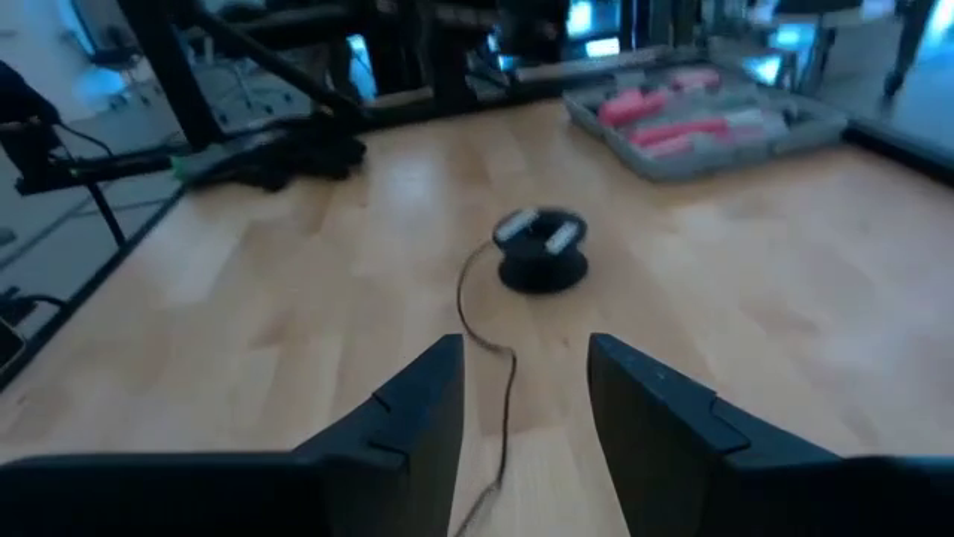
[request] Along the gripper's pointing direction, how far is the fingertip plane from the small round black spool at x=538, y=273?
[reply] 23.5 centimetres.
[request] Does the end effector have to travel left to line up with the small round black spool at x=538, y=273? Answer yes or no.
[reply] No.
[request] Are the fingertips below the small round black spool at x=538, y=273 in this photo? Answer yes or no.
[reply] Yes.
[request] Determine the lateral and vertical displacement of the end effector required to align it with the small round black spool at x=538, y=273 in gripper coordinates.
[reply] 3.1 centimetres right, then 7.1 centimetres down.
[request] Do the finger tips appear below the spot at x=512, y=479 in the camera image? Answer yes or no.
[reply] No.
